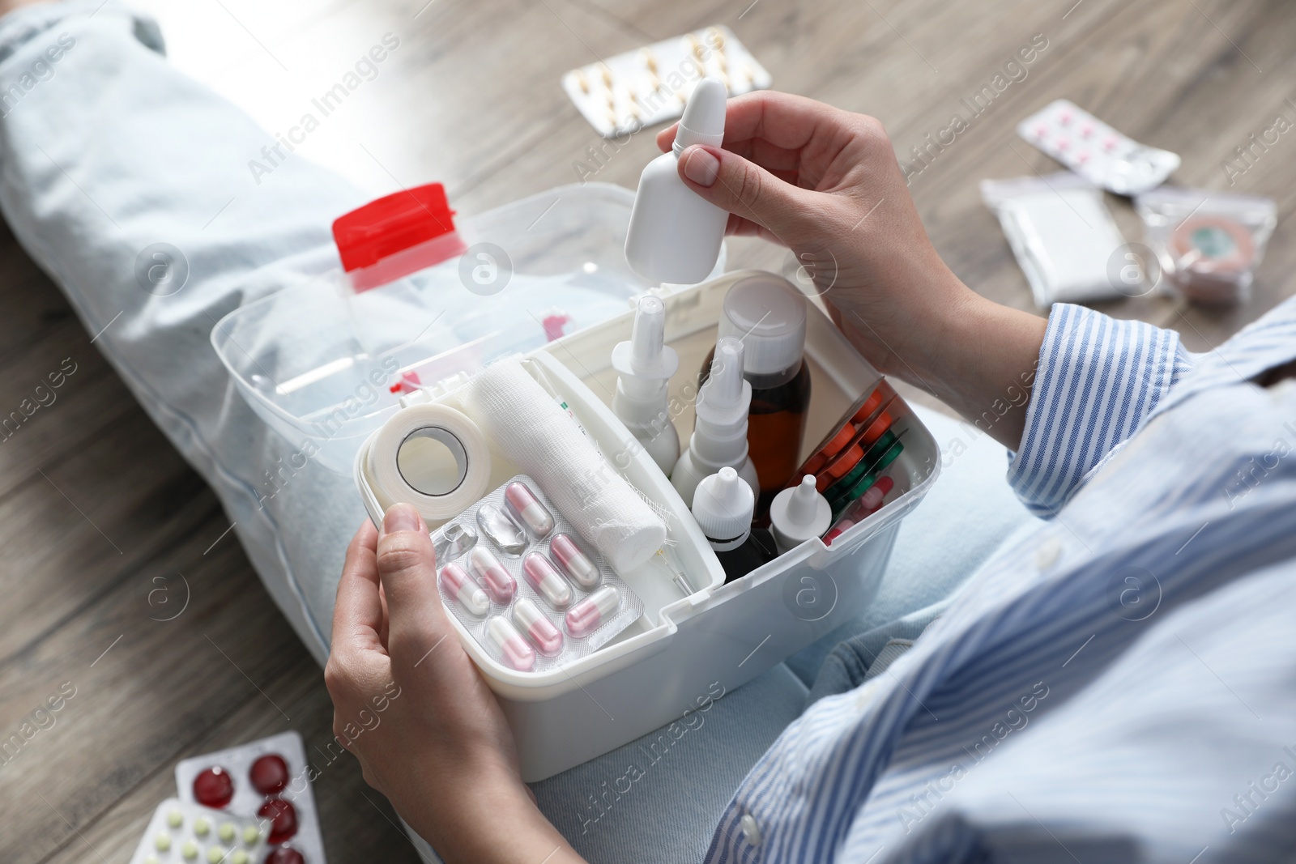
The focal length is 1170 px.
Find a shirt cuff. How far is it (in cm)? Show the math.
Location: (1089, 399)
Endpoints: (1021, 500), (1138, 321)
Apparent size = √((1138 - 1021)² + (500 - 321)²) = 214 px
True size ≈ 9.1 cm
Depth = focal length · true size / apparent size = 1170 · 9.1 / 214 = 49.8 cm
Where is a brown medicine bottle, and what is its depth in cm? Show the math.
Location: (771, 375)
Endpoints: (764, 274), (766, 512)
Apparent size = √((766 - 764)² + (512 - 274)²) = 238 px
True size ≈ 9.5 cm
Depth = focal length · true size / apparent size = 1170 · 9.5 / 238 = 46.7 cm
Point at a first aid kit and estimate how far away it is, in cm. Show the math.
Location: (565, 464)
Endpoints: (321, 278), (814, 640)
Apparent size = √((814 - 321)² + (640 - 278)²) = 612 px
True size ≈ 24.5 cm
Depth = focal length · true size / apparent size = 1170 · 24.5 / 612 = 46.8 cm
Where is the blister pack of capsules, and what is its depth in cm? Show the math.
Location: (530, 580)
Endpoints: (455, 518), (606, 643)
Apparent size = √((606 - 455)² + (643 - 518)²) = 196 px
True size ≈ 7.3 cm
Depth = focal length · true size / apparent size = 1170 · 7.3 / 196 = 43.6 cm
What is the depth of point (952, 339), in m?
0.542
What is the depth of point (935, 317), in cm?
54.0
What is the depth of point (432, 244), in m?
0.623
